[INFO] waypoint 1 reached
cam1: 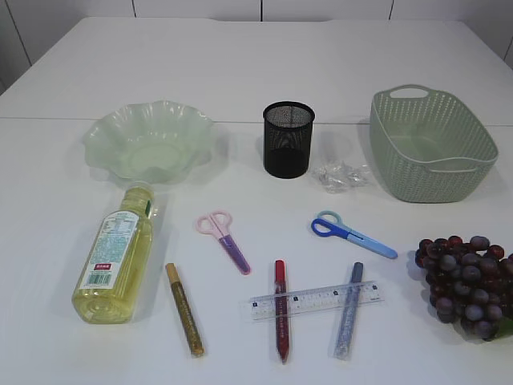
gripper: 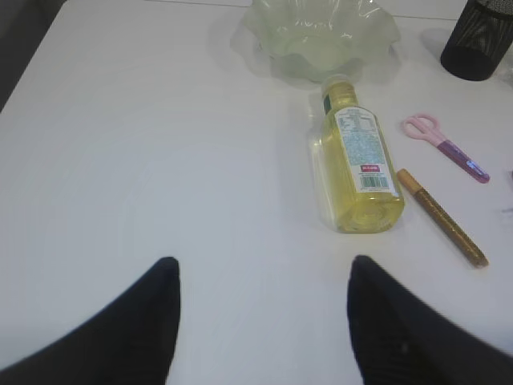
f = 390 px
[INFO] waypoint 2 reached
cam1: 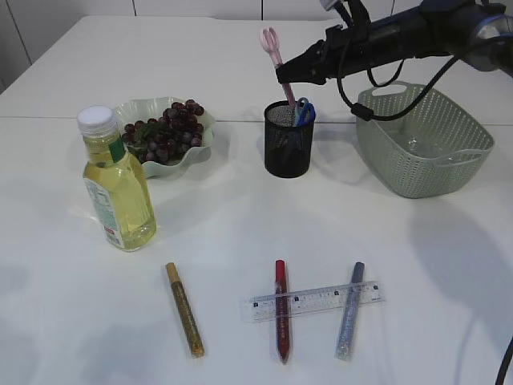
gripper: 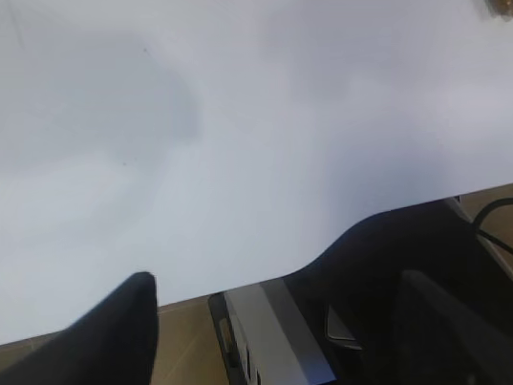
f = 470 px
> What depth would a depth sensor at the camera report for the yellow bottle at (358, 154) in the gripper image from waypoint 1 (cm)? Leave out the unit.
39.7
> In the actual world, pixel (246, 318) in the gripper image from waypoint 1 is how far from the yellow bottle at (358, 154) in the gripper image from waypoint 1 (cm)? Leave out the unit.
19.1
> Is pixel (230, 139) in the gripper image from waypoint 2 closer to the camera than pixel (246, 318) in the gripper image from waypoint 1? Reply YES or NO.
YES
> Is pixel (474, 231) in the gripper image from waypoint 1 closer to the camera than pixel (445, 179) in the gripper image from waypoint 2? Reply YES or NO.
NO
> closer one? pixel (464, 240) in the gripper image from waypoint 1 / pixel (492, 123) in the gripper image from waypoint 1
pixel (464, 240) in the gripper image from waypoint 1
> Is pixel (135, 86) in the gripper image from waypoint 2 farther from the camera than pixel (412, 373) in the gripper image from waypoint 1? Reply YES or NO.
YES
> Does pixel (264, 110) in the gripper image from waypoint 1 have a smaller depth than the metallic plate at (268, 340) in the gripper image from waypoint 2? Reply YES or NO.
YES
